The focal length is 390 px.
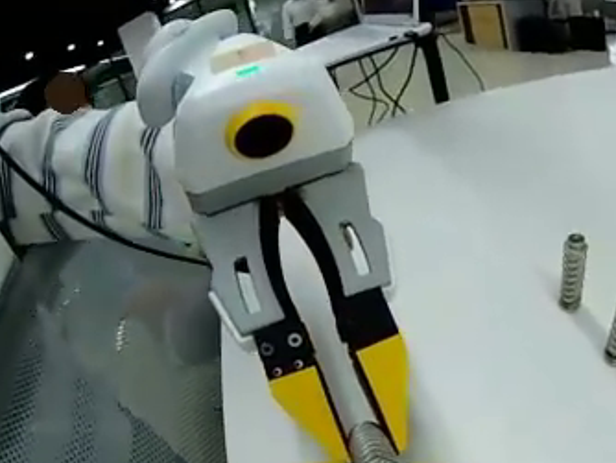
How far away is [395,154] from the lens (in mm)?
517

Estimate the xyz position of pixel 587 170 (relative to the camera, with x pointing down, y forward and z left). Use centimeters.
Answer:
(-7.9, 34.3, -29.5)

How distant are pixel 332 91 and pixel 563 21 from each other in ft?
16.51

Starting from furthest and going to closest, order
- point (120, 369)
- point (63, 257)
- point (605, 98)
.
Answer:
point (605, 98) → point (63, 257) → point (120, 369)

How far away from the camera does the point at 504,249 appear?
0.954 ft

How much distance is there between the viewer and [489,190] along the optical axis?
37.0 centimetres

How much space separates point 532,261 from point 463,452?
165 mm

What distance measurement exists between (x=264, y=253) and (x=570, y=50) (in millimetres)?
5085

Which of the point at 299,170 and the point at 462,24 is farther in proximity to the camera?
the point at 462,24

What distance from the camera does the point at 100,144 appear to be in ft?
0.91

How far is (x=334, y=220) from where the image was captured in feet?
0.57

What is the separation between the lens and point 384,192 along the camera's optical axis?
0.43 m

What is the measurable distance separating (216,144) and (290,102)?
3.1 cm

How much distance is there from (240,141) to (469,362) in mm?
187

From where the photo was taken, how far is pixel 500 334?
22.6 cm

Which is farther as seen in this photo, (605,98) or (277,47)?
(605,98)

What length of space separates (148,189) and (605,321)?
33.8 centimetres

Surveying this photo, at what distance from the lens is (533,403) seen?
17.8 centimetres

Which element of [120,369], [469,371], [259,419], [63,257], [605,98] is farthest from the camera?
[605,98]

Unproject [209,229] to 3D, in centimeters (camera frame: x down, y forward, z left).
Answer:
(-0.2, 17.7, 4.5)

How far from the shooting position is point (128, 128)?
27.2 cm

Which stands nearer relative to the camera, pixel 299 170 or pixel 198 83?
pixel 198 83

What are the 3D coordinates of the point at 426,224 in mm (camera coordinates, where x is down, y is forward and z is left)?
(-9, 358, -111)
